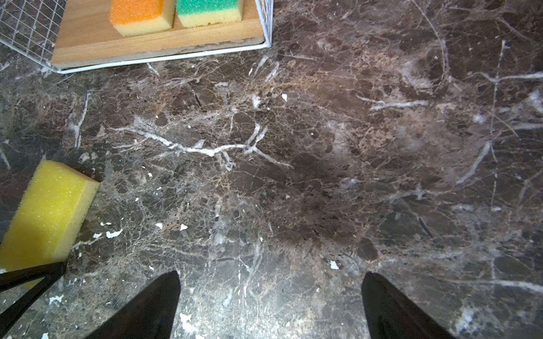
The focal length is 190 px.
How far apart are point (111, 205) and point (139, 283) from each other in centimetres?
8.9

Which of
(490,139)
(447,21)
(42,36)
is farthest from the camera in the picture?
(42,36)

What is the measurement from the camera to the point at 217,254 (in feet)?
0.611

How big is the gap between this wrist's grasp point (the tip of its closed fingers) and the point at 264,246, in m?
0.086

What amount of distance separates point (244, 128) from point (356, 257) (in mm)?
156

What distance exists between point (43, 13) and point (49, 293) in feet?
1.265

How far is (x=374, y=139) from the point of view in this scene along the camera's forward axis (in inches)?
6.93

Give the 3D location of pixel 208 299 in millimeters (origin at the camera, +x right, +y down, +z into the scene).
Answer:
(-58, 110, 181)

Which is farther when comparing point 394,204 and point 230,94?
point 230,94

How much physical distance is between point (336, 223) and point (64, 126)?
0.356 m

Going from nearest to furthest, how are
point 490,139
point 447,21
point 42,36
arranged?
point 490,139 < point 447,21 < point 42,36

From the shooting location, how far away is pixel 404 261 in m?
0.156

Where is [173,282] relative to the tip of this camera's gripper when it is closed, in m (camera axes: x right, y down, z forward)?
(-0.044, -0.004, -0.005)

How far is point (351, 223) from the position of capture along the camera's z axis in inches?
6.62

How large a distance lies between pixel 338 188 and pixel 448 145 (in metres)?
0.098

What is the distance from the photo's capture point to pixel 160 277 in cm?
19.2

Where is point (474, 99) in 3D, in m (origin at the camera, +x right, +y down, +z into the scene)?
(0.178, -0.062, 0.165)

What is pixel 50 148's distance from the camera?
0.251 metres

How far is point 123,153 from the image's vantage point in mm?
227

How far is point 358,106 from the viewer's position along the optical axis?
0.184 m

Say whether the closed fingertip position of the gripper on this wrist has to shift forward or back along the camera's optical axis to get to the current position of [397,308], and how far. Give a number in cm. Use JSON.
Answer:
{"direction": "back", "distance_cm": 2.5}

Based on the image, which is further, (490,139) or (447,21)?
(447,21)

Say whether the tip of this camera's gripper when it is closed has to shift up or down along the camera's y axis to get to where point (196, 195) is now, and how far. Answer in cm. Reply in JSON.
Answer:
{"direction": "up", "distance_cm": 3.1}

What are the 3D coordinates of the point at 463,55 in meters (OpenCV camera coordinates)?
(0.176, -0.102, 0.173)

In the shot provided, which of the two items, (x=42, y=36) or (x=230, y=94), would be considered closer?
(x=230, y=94)

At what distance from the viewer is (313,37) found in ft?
0.670
